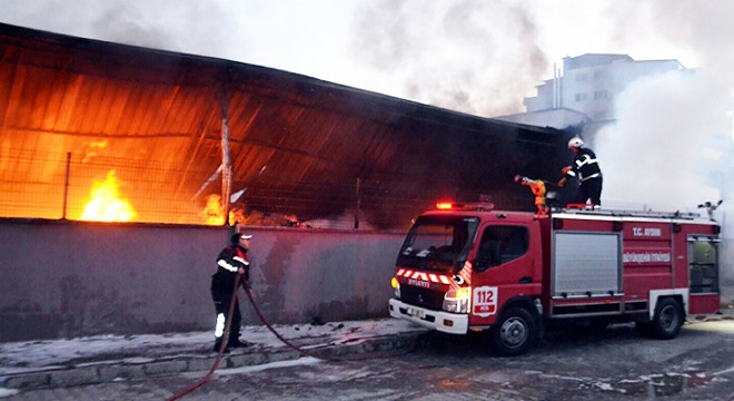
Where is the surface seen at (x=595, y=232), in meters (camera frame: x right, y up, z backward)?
(3.76, -0.52, -9.16)

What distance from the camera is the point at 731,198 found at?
1838cm

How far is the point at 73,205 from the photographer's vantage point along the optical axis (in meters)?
9.69

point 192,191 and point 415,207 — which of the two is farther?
point 415,207

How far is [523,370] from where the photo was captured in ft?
24.7

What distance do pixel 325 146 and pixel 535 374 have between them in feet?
24.2

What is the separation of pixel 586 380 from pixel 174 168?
8571 millimetres

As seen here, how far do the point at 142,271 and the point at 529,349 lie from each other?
6349mm

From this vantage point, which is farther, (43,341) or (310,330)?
(310,330)

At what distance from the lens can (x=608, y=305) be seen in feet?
30.1

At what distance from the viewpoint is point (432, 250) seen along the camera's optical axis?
28.2 feet

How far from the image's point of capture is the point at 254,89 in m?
11.0

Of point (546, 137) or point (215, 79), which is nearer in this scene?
point (215, 79)

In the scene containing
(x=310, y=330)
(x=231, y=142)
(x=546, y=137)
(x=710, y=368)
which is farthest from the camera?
(x=546, y=137)

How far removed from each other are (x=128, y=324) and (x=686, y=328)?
34.8ft

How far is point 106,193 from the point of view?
9953mm

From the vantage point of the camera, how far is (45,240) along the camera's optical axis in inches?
325

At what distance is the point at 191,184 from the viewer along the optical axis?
11.2 meters

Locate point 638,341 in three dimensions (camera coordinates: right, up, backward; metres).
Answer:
(4.83, -2.50, -9.88)

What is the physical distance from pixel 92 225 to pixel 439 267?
533cm

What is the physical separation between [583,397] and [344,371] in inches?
117

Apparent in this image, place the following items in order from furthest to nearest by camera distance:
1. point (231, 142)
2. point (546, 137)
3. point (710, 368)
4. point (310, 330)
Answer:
point (546, 137) > point (231, 142) > point (310, 330) > point (710, 368)

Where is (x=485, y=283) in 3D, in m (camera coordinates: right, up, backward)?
(1.70, -1.19, -8.00)
